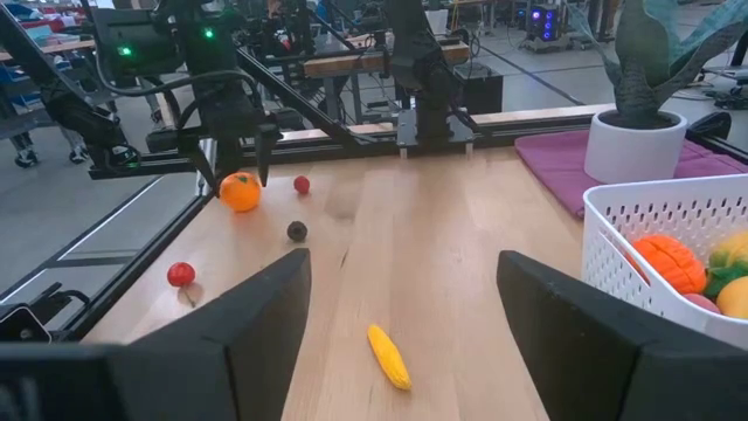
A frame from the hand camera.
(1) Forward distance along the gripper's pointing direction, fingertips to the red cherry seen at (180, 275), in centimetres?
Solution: 24.4 centimetres
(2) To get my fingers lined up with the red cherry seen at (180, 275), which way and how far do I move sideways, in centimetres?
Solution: left by 21.0 centimetres
